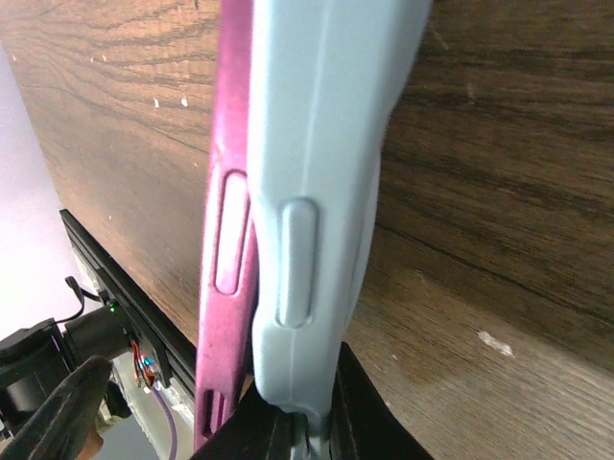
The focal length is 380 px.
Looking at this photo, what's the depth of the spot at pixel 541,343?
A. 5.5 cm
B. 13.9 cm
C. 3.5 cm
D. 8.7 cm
D
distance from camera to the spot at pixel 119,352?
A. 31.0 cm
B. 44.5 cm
B
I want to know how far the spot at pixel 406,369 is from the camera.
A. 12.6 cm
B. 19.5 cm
A
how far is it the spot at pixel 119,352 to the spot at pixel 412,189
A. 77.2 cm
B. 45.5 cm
B
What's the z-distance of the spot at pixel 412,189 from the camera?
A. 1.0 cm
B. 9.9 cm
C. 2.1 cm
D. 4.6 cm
B
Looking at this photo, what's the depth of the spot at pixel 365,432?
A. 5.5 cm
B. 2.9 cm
A
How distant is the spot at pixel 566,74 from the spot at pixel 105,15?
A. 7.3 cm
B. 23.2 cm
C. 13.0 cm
B
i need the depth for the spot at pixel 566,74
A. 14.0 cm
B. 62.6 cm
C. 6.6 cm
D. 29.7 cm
C
